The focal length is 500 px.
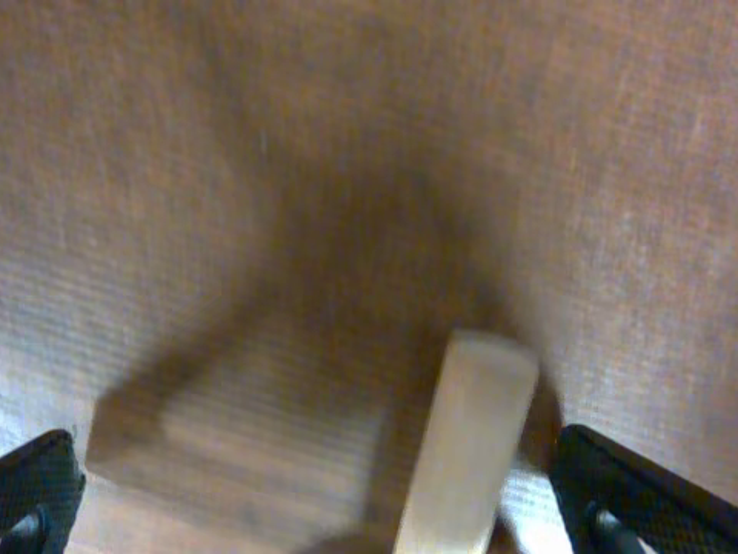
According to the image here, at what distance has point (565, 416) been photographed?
0.341 feet

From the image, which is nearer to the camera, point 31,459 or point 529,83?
point 31,459

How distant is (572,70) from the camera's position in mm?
97

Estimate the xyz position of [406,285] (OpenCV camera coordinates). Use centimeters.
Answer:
(0.7, 0.2, 9.9)

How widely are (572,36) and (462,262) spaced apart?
0.153ft

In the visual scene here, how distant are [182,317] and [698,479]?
4.32 inches

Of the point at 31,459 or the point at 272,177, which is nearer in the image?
the point at 31,459

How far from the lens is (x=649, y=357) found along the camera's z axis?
10.4 centimetres

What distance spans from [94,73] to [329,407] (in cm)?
8.0

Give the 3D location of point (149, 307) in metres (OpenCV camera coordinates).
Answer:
(-0.044, 0.006, 0.096)

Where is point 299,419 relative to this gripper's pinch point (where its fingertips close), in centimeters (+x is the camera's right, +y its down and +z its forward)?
(-0.4, -0.5, 0.6)

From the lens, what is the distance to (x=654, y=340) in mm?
104

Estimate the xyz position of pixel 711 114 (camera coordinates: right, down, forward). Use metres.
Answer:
(0.064, -0.031, 0.100)

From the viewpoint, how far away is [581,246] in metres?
0.101

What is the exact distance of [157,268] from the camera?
0.096m

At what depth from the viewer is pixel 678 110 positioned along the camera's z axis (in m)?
0.100

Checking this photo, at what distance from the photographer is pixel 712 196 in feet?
0.333

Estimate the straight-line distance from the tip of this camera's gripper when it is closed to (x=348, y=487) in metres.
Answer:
0.014

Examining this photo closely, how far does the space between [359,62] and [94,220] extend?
6.0cm

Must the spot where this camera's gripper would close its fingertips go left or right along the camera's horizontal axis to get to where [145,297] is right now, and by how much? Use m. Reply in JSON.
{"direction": "left", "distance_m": 0.035}

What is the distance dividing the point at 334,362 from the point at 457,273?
0.098ft

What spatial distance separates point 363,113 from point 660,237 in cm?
6.2

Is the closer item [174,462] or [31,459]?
[31,459]

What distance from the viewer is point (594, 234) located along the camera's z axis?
0.101 m
